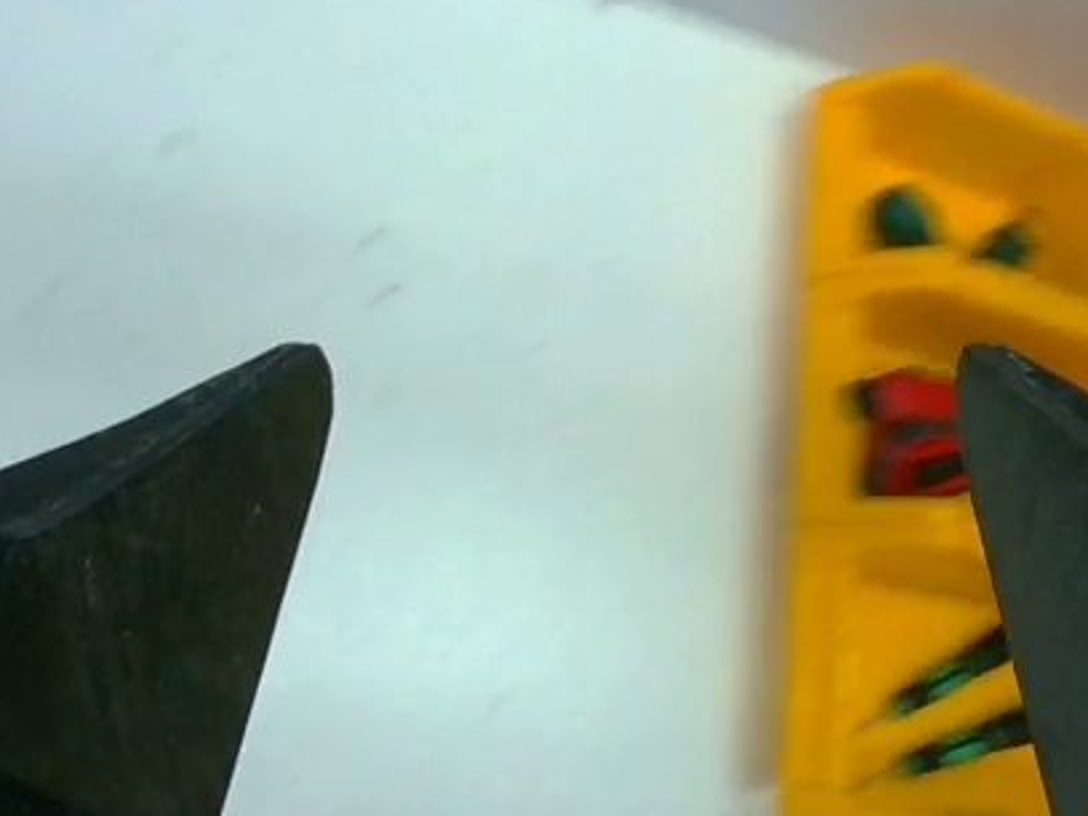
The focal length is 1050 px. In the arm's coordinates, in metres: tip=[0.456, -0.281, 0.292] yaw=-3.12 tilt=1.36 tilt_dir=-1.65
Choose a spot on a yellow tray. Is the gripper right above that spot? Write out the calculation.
Yellow tray: at (889, 572)
Going straight down, the gripper lands at: (341, 604)
Error right in the picture ≈ 0.232 m
Error up in the picture ≈ 0.022 m
Picture right, in the arm's axes = (cos(yaw), sin(yaw)) = (cos(-3.12), sin(-3.12)) = (-1.000, -0.022)
Picture up, in the arm's axes = (-sin(yaw), cos(yaw)) = (0.022, -1.000)
Move = error right × picture right + error up × picture up = 0.232 × (-1.000, -0.022) + 0.022 × (0.022, -1.000) = (-0.232, -0.027) m
Goal = tip + move = (0.456, -0.281) + (-0.232, -0.027) = (0.224, -0.308) m
Length of the move = √((-0.232)² + (-0.027)²) = 0.234 m
Lined up (within 0.02 m)? 0.234 ≥ 0.02, so no
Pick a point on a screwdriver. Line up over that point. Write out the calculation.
Screwdriver: at (958, 748)
Going straight down, the gripper lands at: (341, 604)
Error right in the picture ≈ 0.271 m
Error up in the picture ≈ -0.050 m
Picture right, in the arm's axes = (cos(yaw), sin(yaw)) = (cos(-3.12), sin(-3.12)) = (-1.000, -0.022)
Picture up, in the arm's axes = (-sin(yaw), cos(yaw)) = (0.022, -1.000)
Move = error right × picture right + error up × picture up = 0.271 × (-1.000, -0.022) + (-0.050) × (0.022, -1.000) = (-0.272, 0.044) m
Goal = tip + move = (0.456, -0.281) + (-0.272, 0.044) = (0.184, -0.237) m
Length of the move = √((-0.272)² + 0.044²) = 0.276 m
Lined up before the move (within 0.02 m)? 0.276 ≥ 0.02, so no
